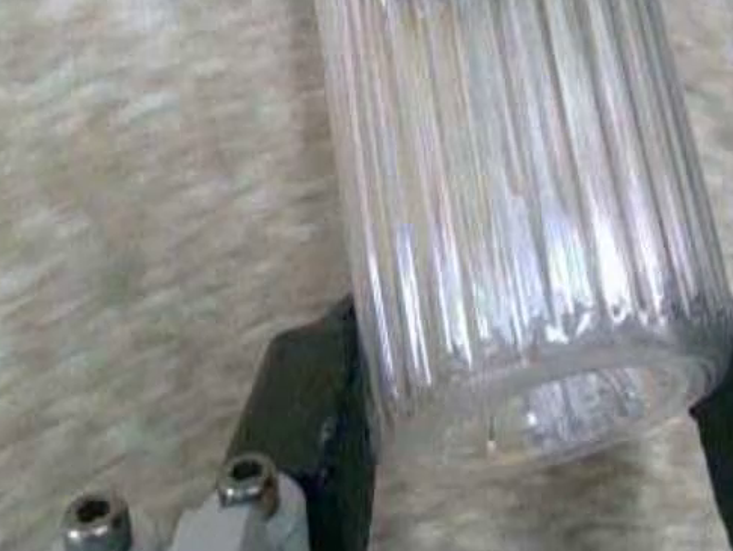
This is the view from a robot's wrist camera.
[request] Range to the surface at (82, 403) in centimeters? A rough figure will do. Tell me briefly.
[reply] The surface at (82, 403) appears at a camera distance of 15 cm.
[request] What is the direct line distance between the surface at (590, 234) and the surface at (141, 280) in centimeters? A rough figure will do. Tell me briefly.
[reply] The Euclidean distance from the surface at (590, 234) to the surface at (141, 280) measures 9 cm.
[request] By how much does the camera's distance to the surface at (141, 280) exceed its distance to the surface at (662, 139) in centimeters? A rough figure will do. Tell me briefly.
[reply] The extra depth of the surface at (141, 280) over the surface at (662, 139) is 5 cm.
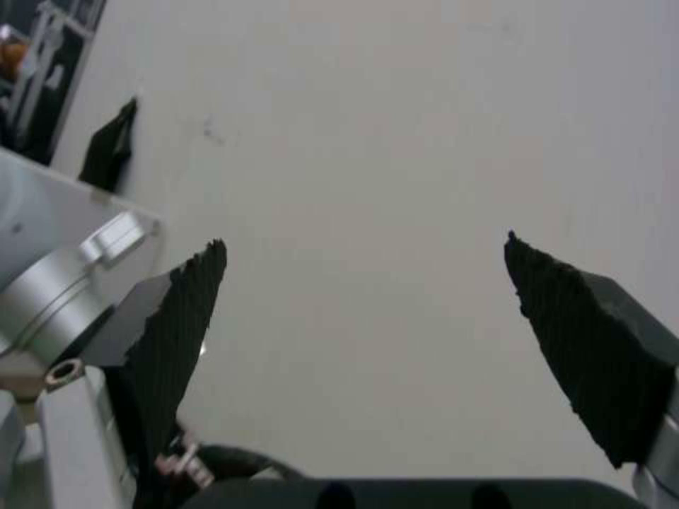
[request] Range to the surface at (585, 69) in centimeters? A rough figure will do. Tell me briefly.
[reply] The surface at (585, 69) appears at a camera distance of 50 cm.
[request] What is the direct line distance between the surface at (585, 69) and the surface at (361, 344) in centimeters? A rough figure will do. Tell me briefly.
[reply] The Euclidean distance from the surface at (585, 69) to the surface at (361, 344) measures 47 cm.
